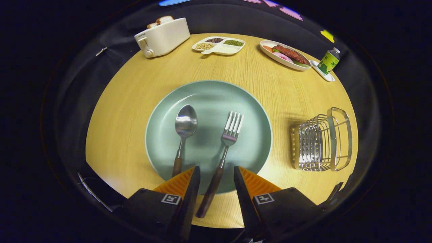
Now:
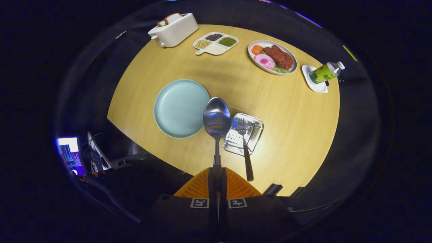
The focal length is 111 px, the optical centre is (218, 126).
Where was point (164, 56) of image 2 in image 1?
[153, 68]
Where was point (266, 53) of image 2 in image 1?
[279, 51]
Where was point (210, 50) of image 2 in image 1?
[218, 50]
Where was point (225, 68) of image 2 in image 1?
[248, 67]
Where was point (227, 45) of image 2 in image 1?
[237, 45]
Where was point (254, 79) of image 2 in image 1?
[287, 77]
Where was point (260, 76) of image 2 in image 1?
[289, 73]
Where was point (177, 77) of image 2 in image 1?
[180, 84]
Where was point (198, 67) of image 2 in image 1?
[211, 69]
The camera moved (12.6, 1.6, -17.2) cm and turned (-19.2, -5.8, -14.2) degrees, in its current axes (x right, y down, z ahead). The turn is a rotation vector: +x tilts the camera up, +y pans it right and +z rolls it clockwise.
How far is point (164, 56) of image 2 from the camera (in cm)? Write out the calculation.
In image 1: (153, 68)
Lens distortion: too large to triangulate
Depth ~ 36.2 cm
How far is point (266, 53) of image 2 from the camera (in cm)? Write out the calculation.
In image 1: (279, 51)
Lens distortion: too large to triangulate
Depth ~ 30.1 cm
